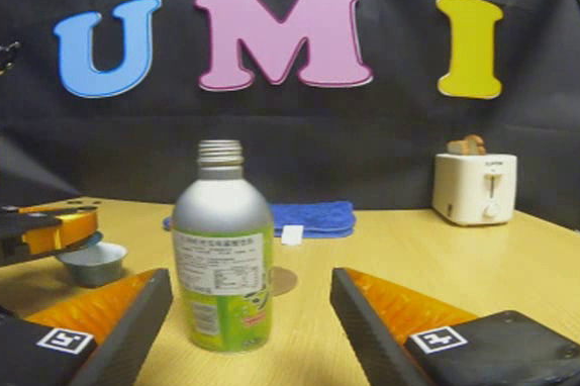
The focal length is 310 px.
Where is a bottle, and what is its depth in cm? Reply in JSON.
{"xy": [220, 225], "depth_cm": 18.2}
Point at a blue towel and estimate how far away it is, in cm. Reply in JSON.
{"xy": [327, 220], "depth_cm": 54.7}
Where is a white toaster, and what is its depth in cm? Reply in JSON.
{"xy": [476, 180], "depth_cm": 44.0}
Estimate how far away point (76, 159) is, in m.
0.732
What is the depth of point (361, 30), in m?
0.565
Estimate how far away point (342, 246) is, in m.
0.447
